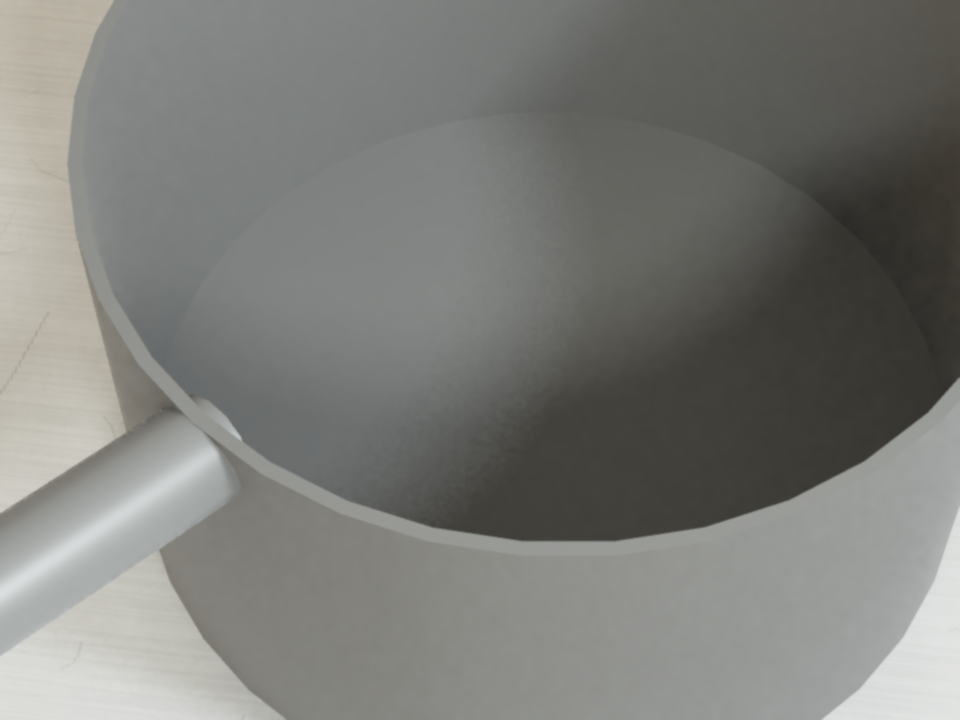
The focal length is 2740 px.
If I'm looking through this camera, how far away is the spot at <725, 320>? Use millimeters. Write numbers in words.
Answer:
Six hundred sixty-six millimetres
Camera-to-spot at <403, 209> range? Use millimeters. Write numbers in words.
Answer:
Six hundred eighty-five millimetres
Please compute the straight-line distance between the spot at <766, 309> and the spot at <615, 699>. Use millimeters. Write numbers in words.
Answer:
One hundred forty-five millimetres
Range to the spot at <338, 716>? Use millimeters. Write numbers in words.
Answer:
Five hundred eighty-nine millimetres
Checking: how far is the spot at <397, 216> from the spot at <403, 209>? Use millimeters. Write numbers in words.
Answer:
Three millimetres
